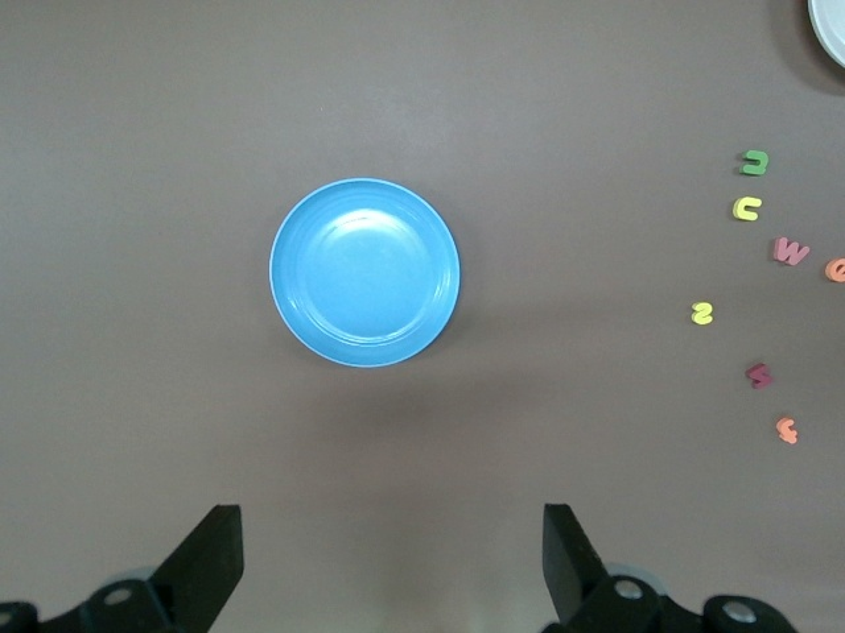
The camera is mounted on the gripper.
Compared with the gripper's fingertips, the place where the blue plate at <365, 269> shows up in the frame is higher.
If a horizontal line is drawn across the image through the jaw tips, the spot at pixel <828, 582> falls below it.
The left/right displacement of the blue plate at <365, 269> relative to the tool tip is 5.6 cm to the left.
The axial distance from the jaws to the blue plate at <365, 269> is 39.0 cm.
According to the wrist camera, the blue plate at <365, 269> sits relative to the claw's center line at 8.4 cm up.
